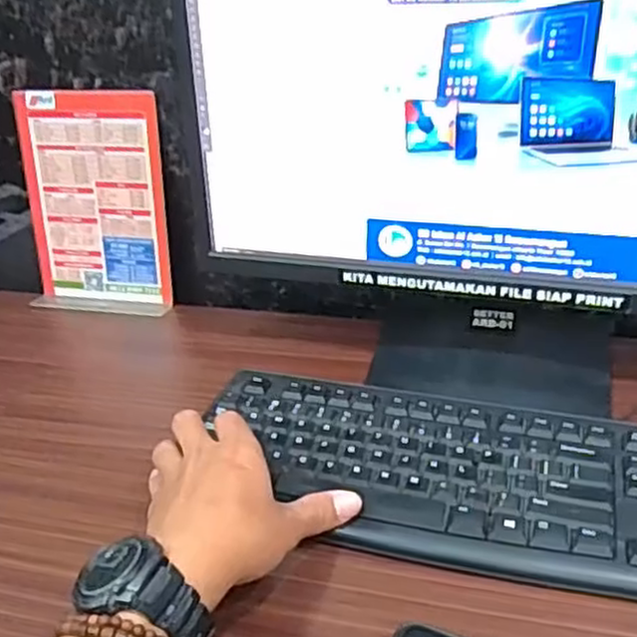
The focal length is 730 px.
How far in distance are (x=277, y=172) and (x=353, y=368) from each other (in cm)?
17.8

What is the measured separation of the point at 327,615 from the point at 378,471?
0.106 m

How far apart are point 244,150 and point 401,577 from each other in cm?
34.9

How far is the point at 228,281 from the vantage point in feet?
2.536

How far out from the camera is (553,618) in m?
0.387

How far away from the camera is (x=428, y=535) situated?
1.428ft

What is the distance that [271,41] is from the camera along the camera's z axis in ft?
1.781

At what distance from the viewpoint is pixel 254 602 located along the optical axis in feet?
1.347

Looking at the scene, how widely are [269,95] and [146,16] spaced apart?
186 mm

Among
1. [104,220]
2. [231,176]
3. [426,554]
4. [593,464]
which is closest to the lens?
[426,554]

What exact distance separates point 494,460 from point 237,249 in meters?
0.280

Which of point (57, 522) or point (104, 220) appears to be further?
point (104, 220)

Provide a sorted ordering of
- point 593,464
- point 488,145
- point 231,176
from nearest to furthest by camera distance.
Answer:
1. point 593,464
2. point 488,145
3. point 231,176

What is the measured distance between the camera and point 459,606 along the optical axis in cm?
40.0

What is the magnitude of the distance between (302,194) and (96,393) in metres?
0.246

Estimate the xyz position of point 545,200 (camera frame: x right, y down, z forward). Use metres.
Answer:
(0.165, -0.085, 0.535)

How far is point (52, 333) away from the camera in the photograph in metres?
0.737

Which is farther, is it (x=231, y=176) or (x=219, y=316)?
(x=219, y=316)

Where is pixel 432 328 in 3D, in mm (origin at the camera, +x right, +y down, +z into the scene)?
(104, 9, 667)

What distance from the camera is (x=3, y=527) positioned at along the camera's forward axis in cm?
46.5

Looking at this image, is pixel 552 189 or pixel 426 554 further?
pixel 552 189

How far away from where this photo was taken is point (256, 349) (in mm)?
697

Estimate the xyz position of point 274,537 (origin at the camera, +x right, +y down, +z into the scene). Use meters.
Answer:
(-0.024, 0.118, 0.385)
